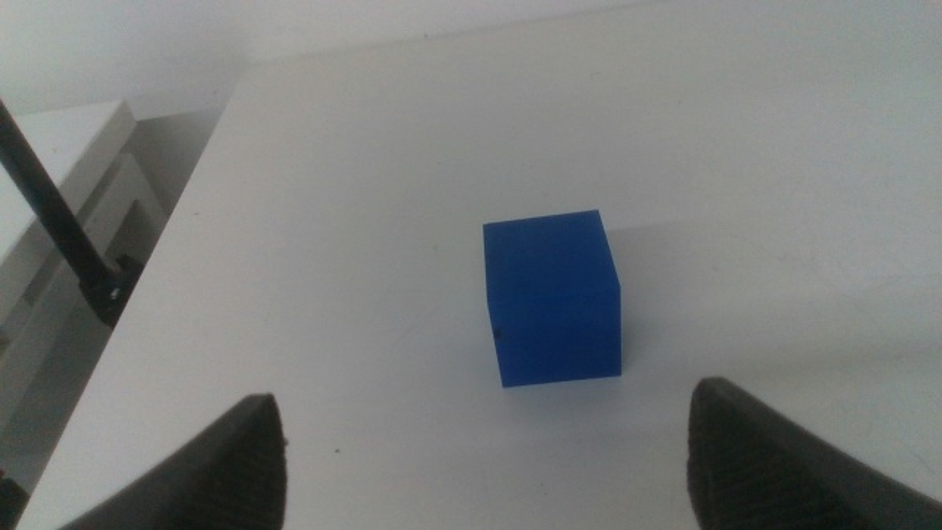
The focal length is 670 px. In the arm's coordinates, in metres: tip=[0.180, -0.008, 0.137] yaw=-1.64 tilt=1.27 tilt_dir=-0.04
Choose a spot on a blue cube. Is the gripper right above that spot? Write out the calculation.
Blue cube: pixel (552, 299)
Going straight down, the gripper lands: below the image
Error right in the image ~ 0.018 m
Error up in the image ~ 0.100 m
Image right, in the arm's axes = (cos(yaw), sin(yaw)) = (cos(-1.64), sin(-1.64)) = (-0.069, -0.998)
Image up, in the arm's axes = (-sin(yaw), cos(yaw)) = (0.998, -0.069)
Move = error right * image right + error up * image up = 0.018 * (-0.069, -0.998) + 0.100 * (0.998, -0.069) = (0.099, -0.025) m
New position = tip + move = (0.180, -0.008) + (0.099, -0.025) = (0.279, -0.033) m
Distance to move = sqrt(0.099**2 + (-0.025)**2) = 0.102 m
Lined up (within 0.02 m)? 0.102 >= 0.02, so no
